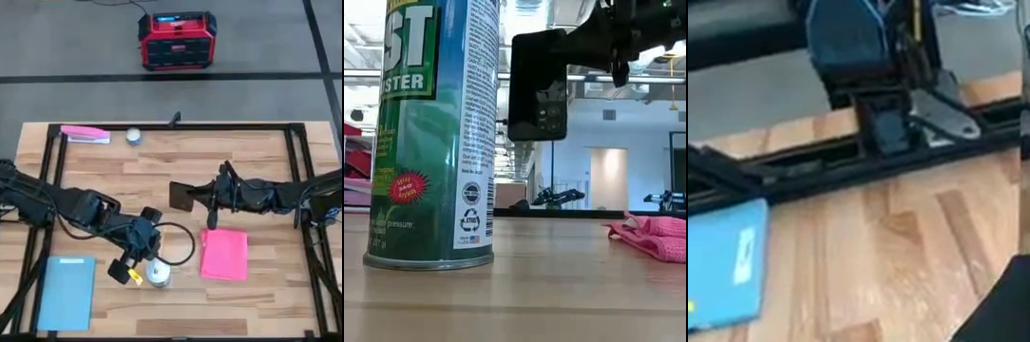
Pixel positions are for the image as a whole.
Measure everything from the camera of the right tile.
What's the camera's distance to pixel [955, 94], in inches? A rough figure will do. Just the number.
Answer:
27
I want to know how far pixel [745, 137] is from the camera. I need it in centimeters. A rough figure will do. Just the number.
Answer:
79
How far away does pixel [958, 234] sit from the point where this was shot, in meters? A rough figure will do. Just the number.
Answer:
0.51
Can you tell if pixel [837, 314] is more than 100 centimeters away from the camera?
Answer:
No.
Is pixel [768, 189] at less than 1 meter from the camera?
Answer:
Yes.
